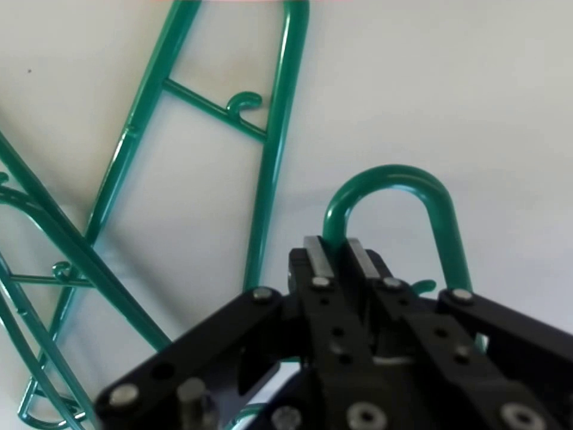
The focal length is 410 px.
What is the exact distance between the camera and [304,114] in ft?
0.571

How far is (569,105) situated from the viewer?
174 millimetres

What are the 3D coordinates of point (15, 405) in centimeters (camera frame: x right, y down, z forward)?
(-23.3, 16.4, 33.4)

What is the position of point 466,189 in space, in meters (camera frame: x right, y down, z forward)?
(0.083, -0.012, 0.197)

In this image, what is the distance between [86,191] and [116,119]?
45 mm

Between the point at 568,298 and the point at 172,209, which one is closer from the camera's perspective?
the point at 172,209

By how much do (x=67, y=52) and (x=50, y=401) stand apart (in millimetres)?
281

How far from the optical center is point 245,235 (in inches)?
8.43

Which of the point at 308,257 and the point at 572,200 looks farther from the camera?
the point at 572,200

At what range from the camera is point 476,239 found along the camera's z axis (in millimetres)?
215

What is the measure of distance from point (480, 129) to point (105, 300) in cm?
22.4

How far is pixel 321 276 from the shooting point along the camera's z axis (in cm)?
13.1

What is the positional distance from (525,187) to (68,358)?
30.7 centimetres

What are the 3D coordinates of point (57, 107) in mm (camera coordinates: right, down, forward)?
(-100, -47, 171)

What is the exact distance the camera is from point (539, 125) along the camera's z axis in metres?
0.179

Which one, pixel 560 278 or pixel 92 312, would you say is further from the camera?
pixel 92 312

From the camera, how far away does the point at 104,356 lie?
0.286 m

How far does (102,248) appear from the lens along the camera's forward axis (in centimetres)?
22.0

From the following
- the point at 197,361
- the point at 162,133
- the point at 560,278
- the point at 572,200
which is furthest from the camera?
the point at 560,278

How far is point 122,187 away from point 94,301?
9.5 cm

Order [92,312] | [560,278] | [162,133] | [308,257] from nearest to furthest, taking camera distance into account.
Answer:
[308,257], [162,133], [560,278], [92,312]

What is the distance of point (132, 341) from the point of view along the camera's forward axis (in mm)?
274
